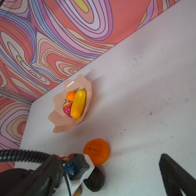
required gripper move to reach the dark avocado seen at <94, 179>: left by 3 cm, down by 23 cm and forward by 11 cm
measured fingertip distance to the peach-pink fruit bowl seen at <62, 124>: 44 cm
